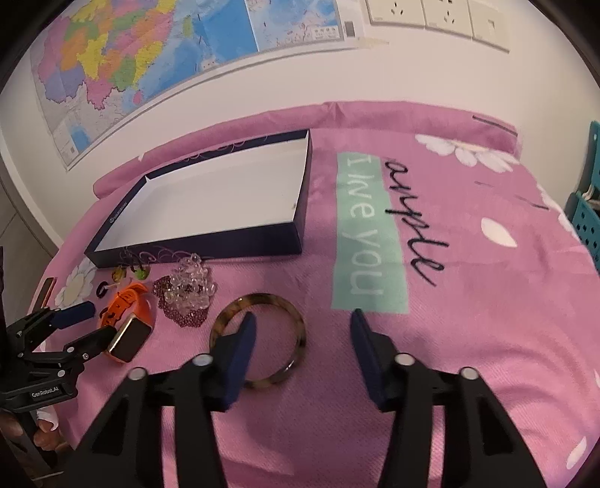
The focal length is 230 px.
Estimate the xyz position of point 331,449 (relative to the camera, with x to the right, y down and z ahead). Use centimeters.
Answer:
(1.5, 9.4, 8.4)

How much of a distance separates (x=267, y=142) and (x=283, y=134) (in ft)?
0.079

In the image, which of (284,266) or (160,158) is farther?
(160,158)

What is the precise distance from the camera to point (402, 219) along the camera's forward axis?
17.1 centimetres

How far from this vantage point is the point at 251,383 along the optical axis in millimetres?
114

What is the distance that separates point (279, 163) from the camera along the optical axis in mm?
267

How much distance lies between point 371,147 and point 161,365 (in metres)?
0.306

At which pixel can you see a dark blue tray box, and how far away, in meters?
[210, 246], 0.165 meters

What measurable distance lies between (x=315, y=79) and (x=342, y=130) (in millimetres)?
109

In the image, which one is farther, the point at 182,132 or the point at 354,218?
the point at 182,132

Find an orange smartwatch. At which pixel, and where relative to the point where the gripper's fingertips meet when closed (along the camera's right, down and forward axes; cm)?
(130, 321), offset (-12.8, 0.9, 0.3)

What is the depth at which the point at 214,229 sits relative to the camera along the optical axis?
21.1 cm

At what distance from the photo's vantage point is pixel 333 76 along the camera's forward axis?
0.269m

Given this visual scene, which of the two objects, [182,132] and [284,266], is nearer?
[284,266]

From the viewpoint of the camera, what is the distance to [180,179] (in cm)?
31.0

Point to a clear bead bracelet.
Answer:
(191, 282)

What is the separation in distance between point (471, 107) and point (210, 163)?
1.448ft

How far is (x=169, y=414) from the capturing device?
0.106 m

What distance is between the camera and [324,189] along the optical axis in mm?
216

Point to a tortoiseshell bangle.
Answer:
(259, 338)

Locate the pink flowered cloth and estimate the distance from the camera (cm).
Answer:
(450, 300), 12.0 cm

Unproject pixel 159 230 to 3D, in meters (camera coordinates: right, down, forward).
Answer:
(-0.168, -0.035, 0.235)
